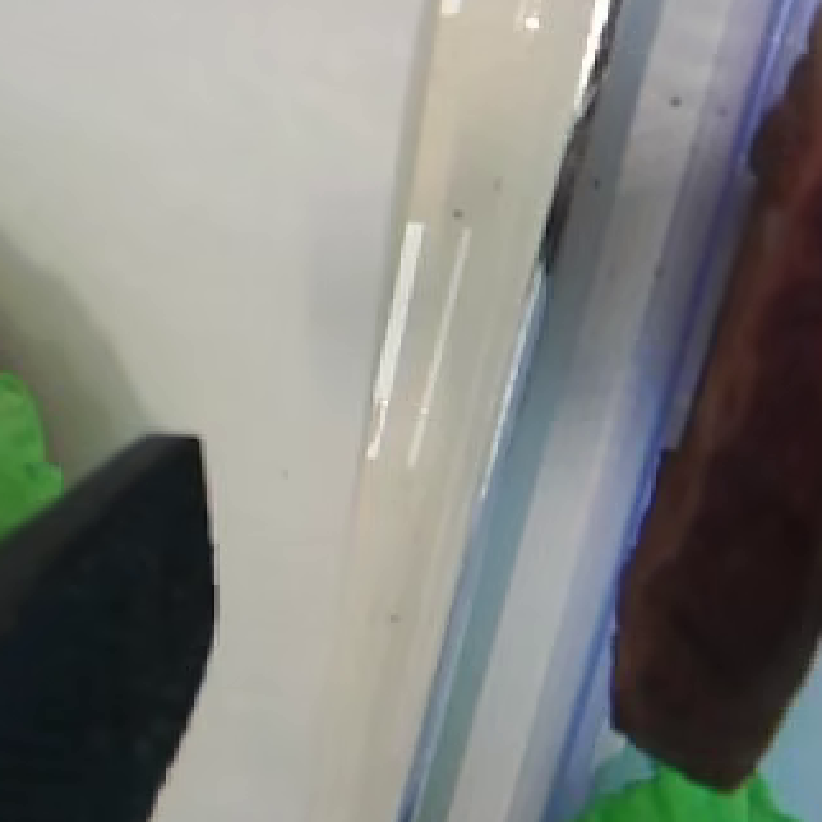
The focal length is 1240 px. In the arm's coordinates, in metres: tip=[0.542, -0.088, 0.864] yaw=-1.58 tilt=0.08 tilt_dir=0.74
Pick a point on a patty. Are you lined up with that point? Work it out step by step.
Patty: at (767, 491)
Going straight down, the gripper lands at: (582, 265)
Offset right in the picture ≈ 0.018 m
Offset up in the picture ≈ 0.011 m, ignoring height (the point only appears below the landing spot because of the viewpoint)
Picture right, in the arm's axes = (cos(yaw), sin(yaw)) = (cos(-1.58), sin(-1.58)) = (-0.009, -1.000)
Picture up, in the arm's axes = (-sin(yaw), cos(yaw)) = (1.000, -0.009)
Move = offset right × picture right + offset up × picture up = 0.018 × (-0.009, -1.000) + 0.011 × (1.000, -0.009) = (0.011, -0.018) m
New position = tip + move = (0.542, -0.088) + (0.011, -0.018) = (0.553, -0.106) m
Length of the move = √(0.011² + (-0.018)²) = 0.021 m
Lined up (within 0.02 m)? 0.021 ≥ 0.02, so no
